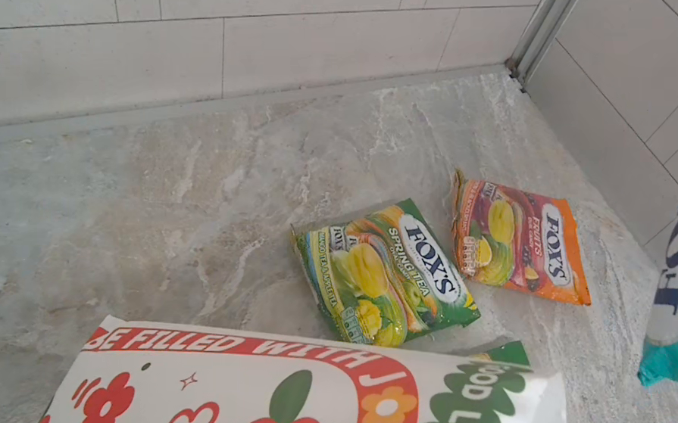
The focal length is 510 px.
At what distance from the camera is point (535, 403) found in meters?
0.132

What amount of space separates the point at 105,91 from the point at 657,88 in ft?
2.104

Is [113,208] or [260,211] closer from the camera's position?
[113,208]

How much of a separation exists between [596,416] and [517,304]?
5.03 inches

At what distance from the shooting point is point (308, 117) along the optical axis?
60.0 cm

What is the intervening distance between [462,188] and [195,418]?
0.410 m

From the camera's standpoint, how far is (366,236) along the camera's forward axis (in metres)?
0.471

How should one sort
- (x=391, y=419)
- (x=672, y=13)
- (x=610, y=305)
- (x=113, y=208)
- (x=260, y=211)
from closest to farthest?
1. (x=391, y=419)
2. (x=113, y=208)
3. (x=260, y=211)
4. (x=610, y=305)
5. (x=672, y=13)

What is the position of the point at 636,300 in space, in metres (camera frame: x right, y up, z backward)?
(0.349, -0.099, -0.554)

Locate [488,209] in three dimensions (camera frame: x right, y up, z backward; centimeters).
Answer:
(15.8, -0.1, -52.8)

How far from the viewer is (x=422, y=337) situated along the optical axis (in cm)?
46.1

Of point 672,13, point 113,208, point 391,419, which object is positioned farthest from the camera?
point 672,13

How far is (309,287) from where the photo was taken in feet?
1.525

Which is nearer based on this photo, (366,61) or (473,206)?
(473,206)

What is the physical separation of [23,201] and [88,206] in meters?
0.047

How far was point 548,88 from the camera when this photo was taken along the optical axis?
78.3cm

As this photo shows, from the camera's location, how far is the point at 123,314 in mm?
413

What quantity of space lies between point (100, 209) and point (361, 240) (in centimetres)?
22.8

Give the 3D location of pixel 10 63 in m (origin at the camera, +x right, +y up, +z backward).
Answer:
(-0.279, 0.113, -0.491)

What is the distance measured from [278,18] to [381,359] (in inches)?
18.73

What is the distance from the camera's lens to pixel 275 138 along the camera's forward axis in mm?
567

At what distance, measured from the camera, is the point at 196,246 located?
18.36 inches

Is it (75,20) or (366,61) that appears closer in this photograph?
(75,20)
